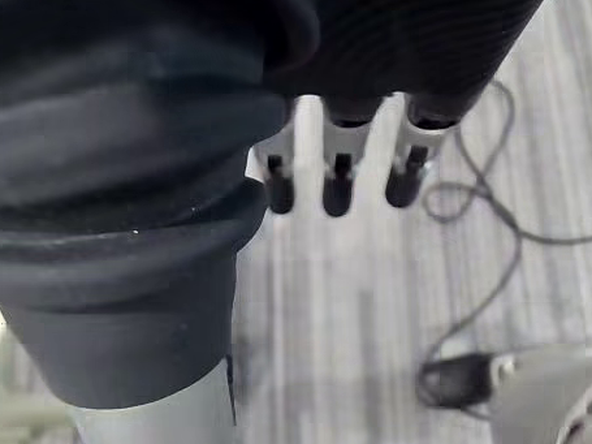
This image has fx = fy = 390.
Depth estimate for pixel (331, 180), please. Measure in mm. Maybe 145 mm.
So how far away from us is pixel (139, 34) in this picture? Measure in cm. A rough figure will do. Roughly 4 cm.
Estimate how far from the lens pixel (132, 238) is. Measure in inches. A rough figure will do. About 2 in from the camera.
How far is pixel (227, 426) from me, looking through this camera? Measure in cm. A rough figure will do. Around 8 cm.
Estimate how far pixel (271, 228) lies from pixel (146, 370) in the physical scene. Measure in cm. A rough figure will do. Roughly 64 cm.
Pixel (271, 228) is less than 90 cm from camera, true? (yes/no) Yes
